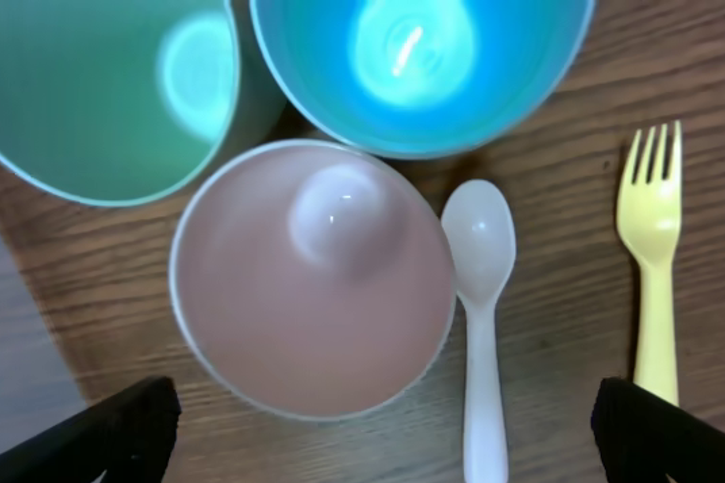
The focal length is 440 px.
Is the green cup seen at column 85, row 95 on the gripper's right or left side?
Left.

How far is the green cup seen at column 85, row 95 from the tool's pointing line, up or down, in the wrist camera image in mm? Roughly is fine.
56 millimeters up.

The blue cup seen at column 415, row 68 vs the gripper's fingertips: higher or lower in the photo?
Higher.

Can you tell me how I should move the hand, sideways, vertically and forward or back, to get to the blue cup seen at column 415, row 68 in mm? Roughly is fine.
14 millimeters right; 61 millimeters up; 117 millimeters forward.

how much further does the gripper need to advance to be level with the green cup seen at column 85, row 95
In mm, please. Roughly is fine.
71 millimeters.

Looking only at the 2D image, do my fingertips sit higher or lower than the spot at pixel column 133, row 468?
Higher.

